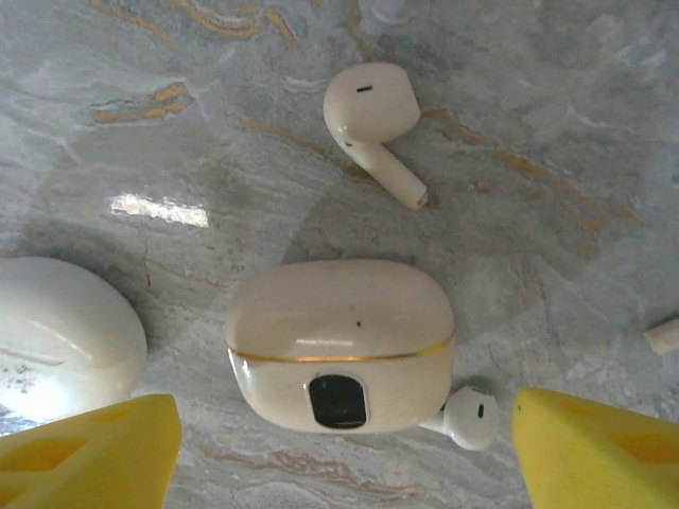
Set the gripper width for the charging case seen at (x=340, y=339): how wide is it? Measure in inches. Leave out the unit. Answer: 2.0
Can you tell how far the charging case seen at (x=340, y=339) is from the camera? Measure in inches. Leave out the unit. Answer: 3.4
